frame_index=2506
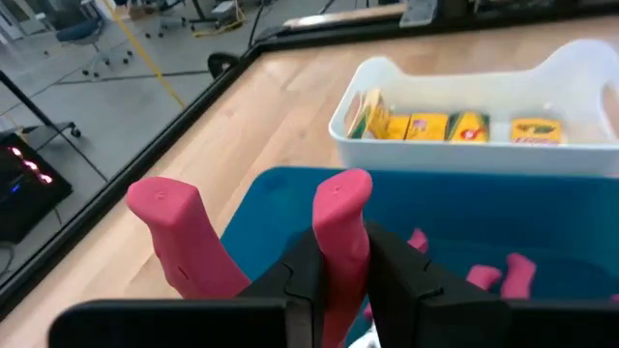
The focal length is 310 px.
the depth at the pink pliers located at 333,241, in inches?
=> 3 inches
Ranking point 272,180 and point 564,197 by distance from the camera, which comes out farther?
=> point 272,180
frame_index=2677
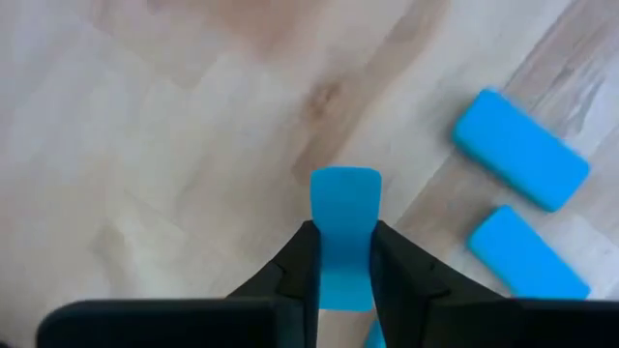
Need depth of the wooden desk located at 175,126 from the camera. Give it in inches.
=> 5 inches
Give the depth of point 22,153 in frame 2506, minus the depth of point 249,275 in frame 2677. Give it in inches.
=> 70 inches
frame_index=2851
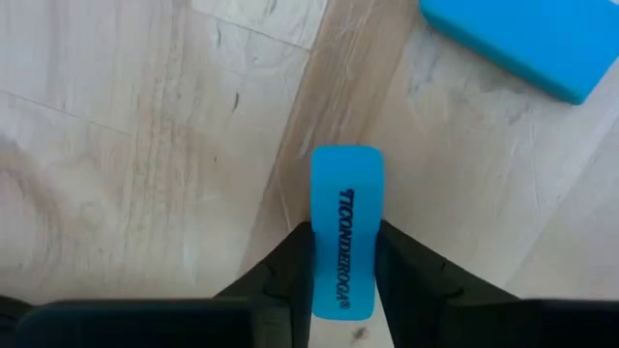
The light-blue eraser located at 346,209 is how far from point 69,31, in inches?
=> 4 inches
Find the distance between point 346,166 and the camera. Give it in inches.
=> 3 inches
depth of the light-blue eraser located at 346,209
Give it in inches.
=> 4 inches
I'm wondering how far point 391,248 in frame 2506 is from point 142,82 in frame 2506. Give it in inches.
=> 148 inches
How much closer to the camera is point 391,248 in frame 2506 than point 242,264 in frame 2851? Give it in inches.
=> 1 inch
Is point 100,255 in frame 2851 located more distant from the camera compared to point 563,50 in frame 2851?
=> yes
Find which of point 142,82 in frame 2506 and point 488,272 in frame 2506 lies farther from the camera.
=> point 142,82 in frame 2506
